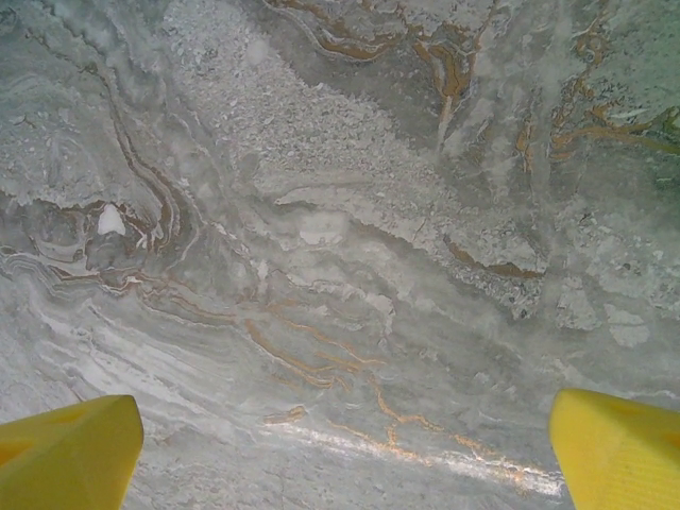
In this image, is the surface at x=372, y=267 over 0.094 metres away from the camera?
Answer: yes
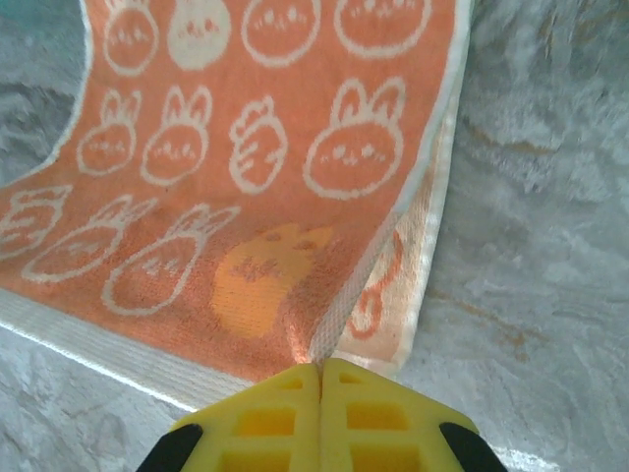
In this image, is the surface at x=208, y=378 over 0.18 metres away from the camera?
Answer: no
